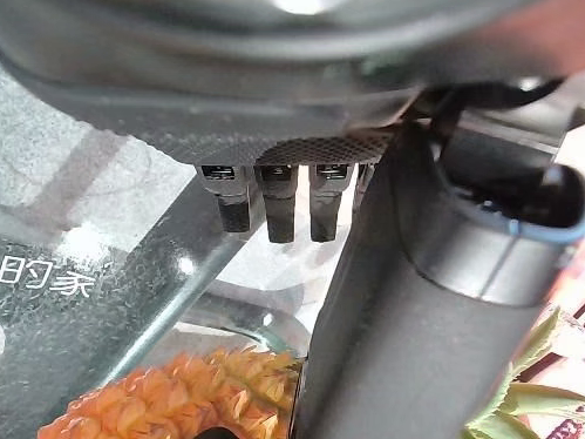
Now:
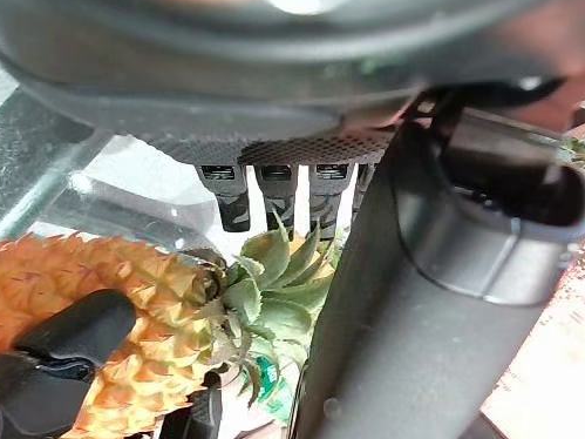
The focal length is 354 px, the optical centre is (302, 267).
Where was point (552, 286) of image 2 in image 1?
on the gripper
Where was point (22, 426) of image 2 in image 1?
out of view
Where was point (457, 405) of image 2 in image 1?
on the gripper
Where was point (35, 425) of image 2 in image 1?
out of view
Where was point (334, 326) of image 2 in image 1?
on the gripper
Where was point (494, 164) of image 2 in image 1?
on the gripper
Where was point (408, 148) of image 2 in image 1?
on the gripper
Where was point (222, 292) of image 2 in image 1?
out of view
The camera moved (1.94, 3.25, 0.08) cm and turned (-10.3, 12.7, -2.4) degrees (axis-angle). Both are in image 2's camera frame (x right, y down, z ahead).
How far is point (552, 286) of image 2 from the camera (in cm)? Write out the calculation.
Same point in image 1: it moves with the camera, so can't triangulate
Depth by eye ≈ 5.3 cm
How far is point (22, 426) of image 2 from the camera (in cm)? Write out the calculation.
Same point in image 1: out of view, so can't triangulate
Depth by eye ≈ 9.3 cm
